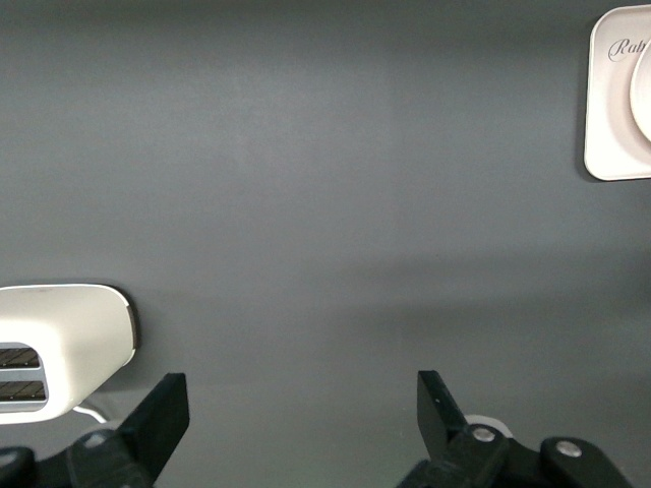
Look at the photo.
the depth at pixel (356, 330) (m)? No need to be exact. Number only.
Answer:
0.60
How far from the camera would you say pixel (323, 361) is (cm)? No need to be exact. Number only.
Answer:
61
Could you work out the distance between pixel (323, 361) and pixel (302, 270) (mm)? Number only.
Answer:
146
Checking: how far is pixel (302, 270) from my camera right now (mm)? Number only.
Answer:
580
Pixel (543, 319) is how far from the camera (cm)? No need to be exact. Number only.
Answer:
59
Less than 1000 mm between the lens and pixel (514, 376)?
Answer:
Yes.
